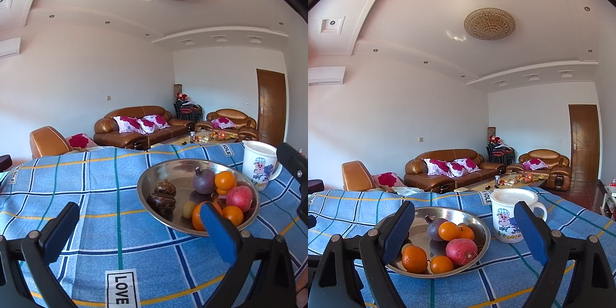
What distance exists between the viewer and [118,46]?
252.7 centimetres

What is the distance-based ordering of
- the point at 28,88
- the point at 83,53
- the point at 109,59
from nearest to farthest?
the point at 28,88 < the point at 83,53 < the point at 109,59

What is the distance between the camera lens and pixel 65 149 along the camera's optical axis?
3.452 feet

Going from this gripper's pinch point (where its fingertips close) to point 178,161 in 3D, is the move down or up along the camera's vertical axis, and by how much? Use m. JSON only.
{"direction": "up", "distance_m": 0.024}

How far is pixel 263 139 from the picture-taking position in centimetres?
321.8

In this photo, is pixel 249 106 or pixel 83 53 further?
pixel 249 106

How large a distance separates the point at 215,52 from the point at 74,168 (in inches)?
185.01

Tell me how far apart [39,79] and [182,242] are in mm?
2656

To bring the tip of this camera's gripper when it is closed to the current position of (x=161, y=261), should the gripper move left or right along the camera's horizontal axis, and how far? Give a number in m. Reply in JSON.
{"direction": "right", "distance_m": 0.027}

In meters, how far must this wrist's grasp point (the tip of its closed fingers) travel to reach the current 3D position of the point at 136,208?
0.13

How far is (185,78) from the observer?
4086 millimetres

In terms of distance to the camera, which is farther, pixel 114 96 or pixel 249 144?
pixel 114 96

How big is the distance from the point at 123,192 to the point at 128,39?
3759 millimetres

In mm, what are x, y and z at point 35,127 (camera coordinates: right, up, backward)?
(-1834, 460, -1684)

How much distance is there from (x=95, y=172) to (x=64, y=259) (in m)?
0.21

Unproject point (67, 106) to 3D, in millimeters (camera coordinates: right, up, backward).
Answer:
(-1443, 842, -2060)

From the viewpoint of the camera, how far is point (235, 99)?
3363 mm

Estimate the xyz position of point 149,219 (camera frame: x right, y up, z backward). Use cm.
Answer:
(-0.6, -10.8, -22.1)

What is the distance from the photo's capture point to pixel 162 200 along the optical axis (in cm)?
21.4

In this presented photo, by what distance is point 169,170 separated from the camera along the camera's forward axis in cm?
33.3

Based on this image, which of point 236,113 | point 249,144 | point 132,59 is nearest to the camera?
point 249,144

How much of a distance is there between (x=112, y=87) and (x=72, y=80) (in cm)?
88.4

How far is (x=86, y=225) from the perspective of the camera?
197 millimetres

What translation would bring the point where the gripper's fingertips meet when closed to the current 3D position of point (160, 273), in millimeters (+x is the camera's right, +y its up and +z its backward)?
(26, -98, -1)

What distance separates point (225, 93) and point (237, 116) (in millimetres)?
815

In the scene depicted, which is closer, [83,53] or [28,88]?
[28,88]

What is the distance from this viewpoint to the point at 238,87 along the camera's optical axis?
3.22 meters
